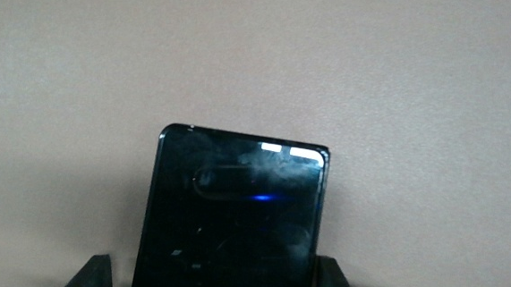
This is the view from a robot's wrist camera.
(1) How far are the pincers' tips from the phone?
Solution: From the end effector fingertips to the phone it is 3cm.
